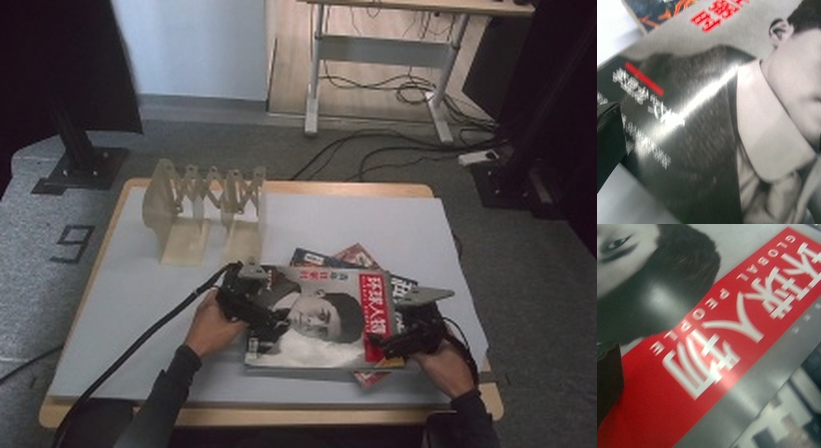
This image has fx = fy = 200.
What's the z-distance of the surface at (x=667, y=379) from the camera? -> 86 mm.
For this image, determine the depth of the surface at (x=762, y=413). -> 91 mm.
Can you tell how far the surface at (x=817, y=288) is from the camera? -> 121 mm.
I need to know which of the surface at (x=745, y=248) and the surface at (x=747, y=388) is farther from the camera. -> The surface at (x=745, y=248).
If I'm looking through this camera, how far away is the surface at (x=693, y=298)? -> 105 mm.
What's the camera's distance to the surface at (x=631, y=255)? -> 129 mm.
